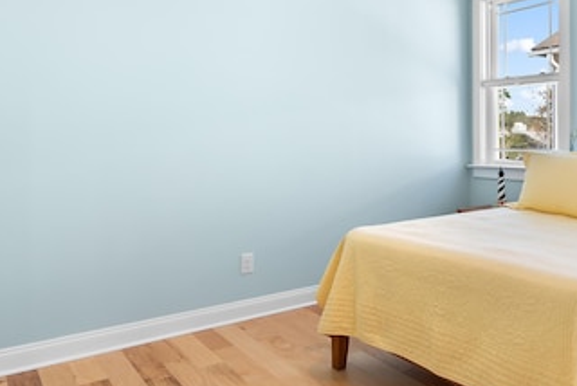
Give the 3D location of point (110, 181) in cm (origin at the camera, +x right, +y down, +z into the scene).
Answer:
(-89, -7, 304)

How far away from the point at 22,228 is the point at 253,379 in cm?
131

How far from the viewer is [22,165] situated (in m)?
2.85

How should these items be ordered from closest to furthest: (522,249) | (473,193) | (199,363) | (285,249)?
(522,249) → (199,363) → (285,249) → (473,193)

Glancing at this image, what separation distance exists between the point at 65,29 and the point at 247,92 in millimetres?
993

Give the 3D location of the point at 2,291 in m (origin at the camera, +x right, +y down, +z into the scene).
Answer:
(-1.29, 0.44, 2.87)

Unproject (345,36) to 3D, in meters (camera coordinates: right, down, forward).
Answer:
(0.40, -1.09, 3.67)

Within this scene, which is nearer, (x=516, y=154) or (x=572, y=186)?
(x=572, y=186)

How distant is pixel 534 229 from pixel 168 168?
6.52 feet

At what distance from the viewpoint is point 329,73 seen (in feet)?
11.9

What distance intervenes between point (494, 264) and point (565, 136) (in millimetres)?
2121

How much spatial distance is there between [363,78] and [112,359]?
7.48 feet

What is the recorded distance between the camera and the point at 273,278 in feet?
11.6

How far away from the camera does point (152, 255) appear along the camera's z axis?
3.18 meters

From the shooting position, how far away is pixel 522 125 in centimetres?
394

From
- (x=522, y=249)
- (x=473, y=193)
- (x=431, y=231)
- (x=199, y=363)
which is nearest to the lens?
(x=522, y=249)

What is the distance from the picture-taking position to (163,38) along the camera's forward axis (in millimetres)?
3102

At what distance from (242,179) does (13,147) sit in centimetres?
115

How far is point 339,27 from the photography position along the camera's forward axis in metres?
3.64

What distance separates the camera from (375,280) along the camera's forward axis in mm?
2349

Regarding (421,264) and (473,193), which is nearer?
(421,264)

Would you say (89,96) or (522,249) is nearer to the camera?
(522,249)

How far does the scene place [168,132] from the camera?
3160 millimetres
